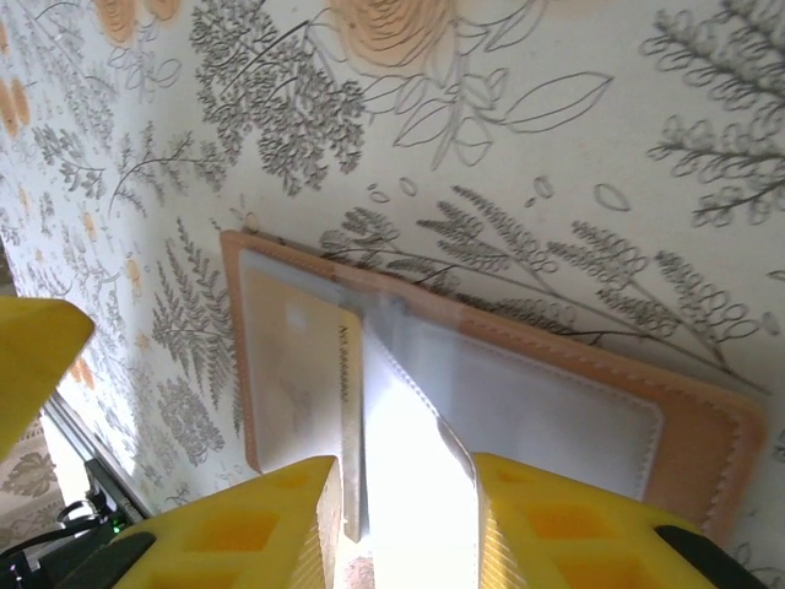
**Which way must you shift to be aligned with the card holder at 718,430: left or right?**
right

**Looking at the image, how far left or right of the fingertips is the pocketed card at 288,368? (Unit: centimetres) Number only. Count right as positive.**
-3.7

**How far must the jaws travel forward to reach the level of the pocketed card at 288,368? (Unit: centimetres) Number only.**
6.7

